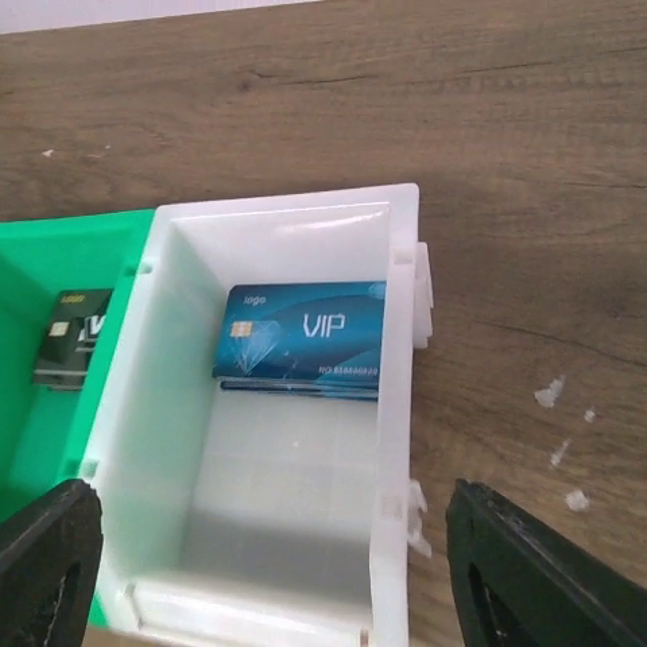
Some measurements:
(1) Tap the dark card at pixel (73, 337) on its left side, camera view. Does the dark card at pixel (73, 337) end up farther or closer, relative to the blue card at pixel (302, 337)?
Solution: Closer.
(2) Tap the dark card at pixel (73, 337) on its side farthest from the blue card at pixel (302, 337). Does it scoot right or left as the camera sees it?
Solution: Right.
